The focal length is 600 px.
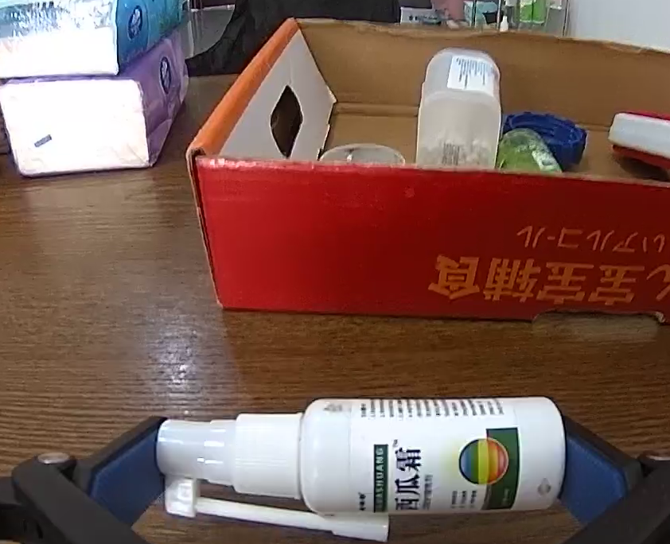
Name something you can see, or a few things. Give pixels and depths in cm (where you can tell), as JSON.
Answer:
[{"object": "blue lid", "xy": [546, 135]}, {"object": "white spray bottle", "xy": [426, 453], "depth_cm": 12.2}]

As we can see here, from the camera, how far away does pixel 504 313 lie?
232 mm

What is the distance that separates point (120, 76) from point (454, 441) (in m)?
0.294

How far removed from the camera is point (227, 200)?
20.8 centimetres

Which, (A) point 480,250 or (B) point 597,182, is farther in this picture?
(A) point 480,250

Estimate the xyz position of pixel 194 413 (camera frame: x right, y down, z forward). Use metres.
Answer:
(-0.049, 0.049, 0.201)

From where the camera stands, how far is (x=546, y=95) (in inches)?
15.45

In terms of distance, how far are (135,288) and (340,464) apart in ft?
0.548

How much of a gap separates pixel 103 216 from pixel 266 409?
16.9 cm

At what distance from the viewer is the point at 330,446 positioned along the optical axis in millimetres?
124

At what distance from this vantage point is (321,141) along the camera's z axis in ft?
1.158

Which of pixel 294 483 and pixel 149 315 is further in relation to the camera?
pixel 149 315

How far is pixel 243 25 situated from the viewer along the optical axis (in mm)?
1550

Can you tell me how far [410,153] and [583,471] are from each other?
275 millimetres

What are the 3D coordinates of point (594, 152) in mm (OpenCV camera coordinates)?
(174, -81, 369)

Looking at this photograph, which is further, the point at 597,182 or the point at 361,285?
the point at 361,285

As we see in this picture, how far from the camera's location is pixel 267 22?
1562 millimetres

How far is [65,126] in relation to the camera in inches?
13.15
